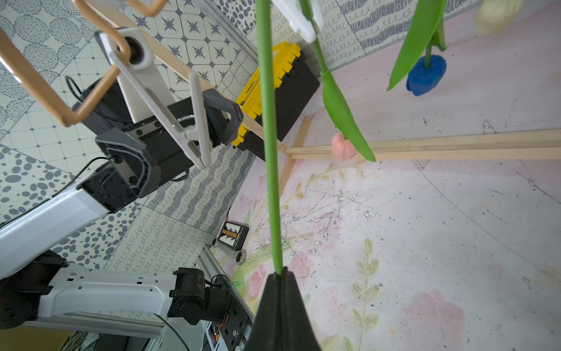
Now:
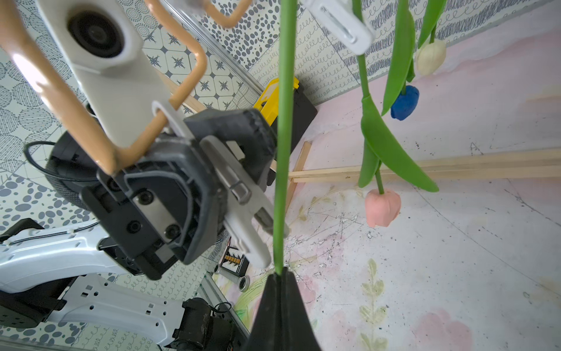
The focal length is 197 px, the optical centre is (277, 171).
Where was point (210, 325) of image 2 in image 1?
[207, 294]
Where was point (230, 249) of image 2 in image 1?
[228, 224]
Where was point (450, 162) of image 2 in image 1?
[460, 140]
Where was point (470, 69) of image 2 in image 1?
[492, 37]
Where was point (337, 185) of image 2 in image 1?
[336, 162]
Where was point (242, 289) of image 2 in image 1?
[238, 262]
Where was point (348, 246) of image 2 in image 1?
[345, 225]
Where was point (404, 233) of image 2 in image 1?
[403, 213]
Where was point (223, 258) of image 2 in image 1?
[221, 232]
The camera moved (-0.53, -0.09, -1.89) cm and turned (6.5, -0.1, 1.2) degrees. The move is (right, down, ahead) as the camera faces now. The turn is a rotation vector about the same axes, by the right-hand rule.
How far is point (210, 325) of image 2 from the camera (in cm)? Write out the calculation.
In image 1: (207, 294)
Lens distortion: small, but non-square pixels can throw off triangulation
Depth by eye ≈ 44.7 cm
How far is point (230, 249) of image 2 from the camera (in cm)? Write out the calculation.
In image 1: (228, 224)
Lens distortion: small
Corrected for the turn = (228, 224) rotated by (-6.5, 0.1, -1.2) degrees = (228, 250)
Parallax in x = 228 - 230 = -2 px, too small to triangulate
Depth by eye ≈ 67.4 cm
